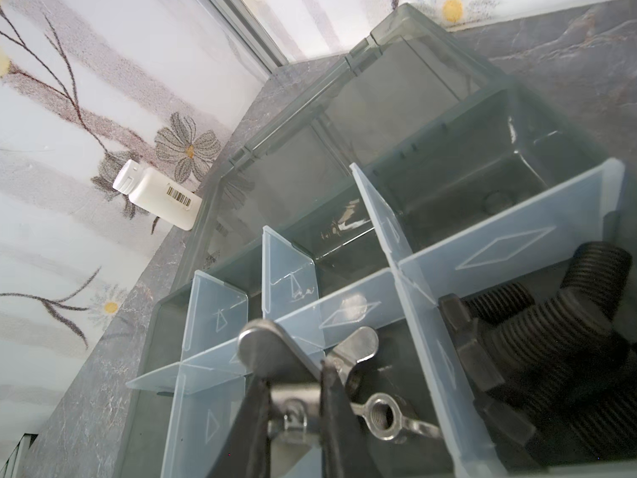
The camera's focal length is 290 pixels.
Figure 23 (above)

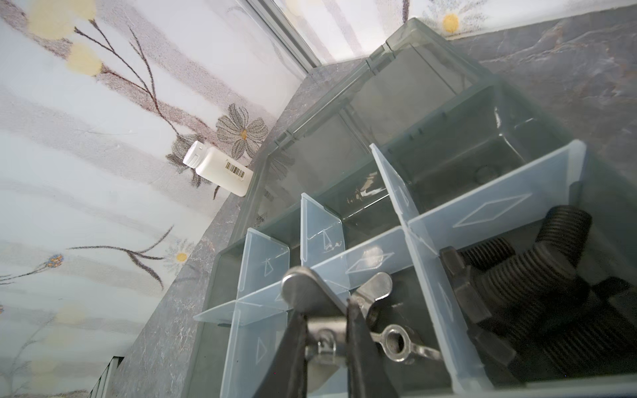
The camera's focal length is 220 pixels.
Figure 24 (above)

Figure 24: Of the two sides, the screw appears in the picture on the right.
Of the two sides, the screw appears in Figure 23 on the right.
